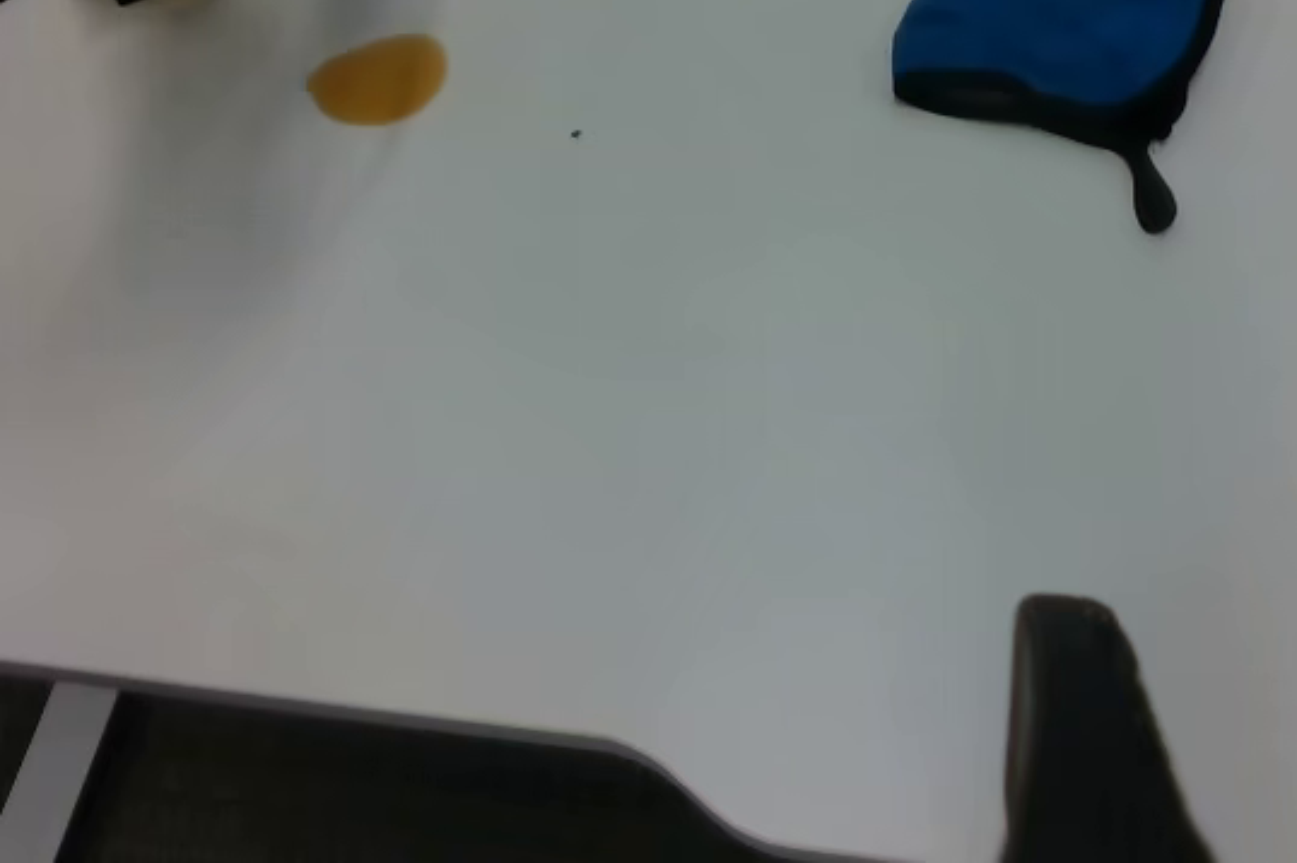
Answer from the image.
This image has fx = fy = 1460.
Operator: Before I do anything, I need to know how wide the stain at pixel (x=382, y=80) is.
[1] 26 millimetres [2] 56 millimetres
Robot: [2]
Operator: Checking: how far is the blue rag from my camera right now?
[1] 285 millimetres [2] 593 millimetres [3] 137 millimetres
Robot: [2]
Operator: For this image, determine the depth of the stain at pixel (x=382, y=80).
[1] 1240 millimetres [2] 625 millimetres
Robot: [2]
